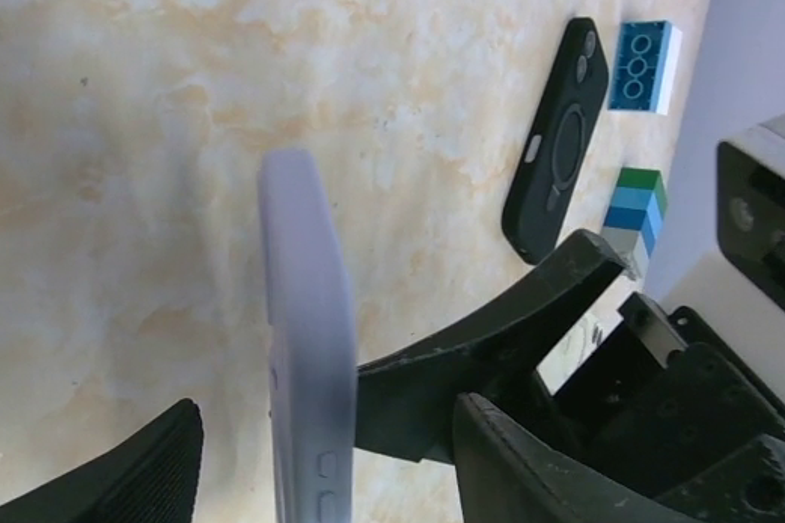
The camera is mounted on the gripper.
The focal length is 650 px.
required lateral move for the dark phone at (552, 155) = right
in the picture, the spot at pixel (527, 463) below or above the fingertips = below
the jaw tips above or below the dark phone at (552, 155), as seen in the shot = below
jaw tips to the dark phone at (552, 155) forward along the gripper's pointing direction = 26.2 centimetres
